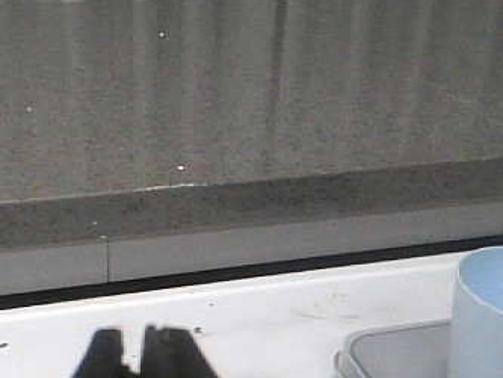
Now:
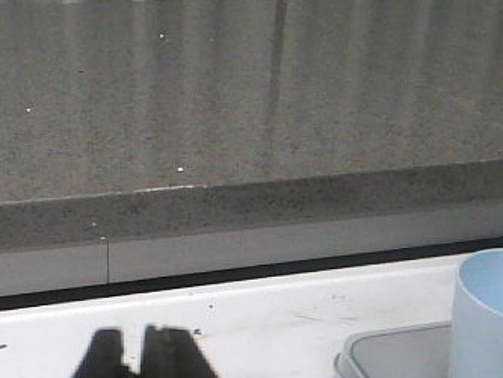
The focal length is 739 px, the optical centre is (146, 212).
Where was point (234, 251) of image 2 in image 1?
[235, 250]
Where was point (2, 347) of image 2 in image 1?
[3, 345]
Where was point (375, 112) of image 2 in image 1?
[375, 110]
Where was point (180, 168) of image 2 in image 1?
[181, 167]
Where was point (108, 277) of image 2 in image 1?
[108, 276]
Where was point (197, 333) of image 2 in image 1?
[197, 332]
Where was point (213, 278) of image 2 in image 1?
[214, 277]
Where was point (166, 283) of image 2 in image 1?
[167, 282]
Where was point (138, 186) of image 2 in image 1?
[138, 185]
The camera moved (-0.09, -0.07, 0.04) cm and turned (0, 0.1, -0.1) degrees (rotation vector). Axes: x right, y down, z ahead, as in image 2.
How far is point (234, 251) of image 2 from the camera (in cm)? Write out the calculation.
In image 1: (235, 250)
Lens distortion: small
With the camera's turn undone = (235, 250) rotated by (0, -0.1, 0.1) degrees = (234, 250)
Parallax in y = 250 - 251 = -1 px, too small to triangulate
Depth by eye ≈ 61.4 cm
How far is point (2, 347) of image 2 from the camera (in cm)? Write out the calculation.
In image 1: (3, 345)
Lens distortion: small
With the camera's turn undone = (3, 345) rotated by (0, -0.1, 0.1) degrees = (1, 345)
Parallax in y = 345 - 347 = -2 px, too small to triangulate
Depth by eye ≈ 54.6 cm
